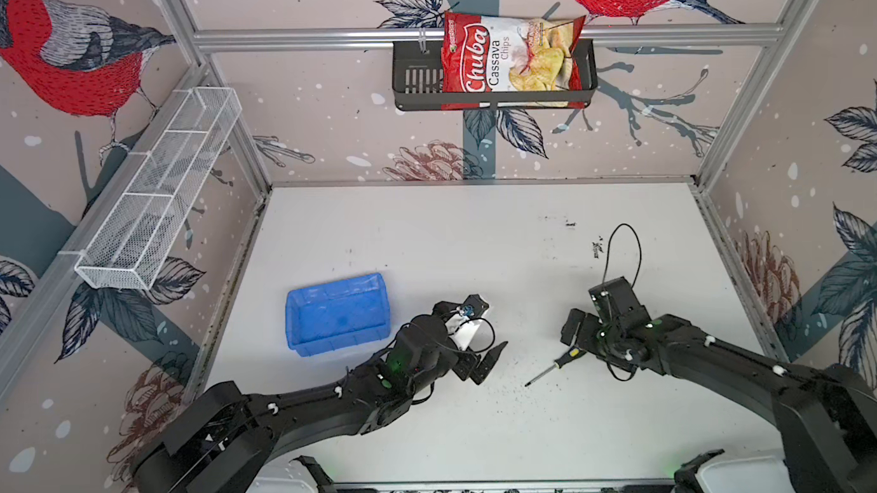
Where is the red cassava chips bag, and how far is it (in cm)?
(481, 53), 89.0 cm
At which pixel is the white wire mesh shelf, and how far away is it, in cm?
(136, 237), 72.6 cm
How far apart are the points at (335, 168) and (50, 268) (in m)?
0.689
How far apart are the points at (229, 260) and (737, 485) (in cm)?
110.0
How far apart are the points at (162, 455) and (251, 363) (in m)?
0.483
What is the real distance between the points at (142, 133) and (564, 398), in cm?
90.6
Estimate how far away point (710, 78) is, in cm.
104.9
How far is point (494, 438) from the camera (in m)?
0.831
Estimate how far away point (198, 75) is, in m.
0.954
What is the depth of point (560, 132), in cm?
117.0
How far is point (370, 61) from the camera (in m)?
1.021
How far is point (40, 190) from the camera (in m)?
0.626
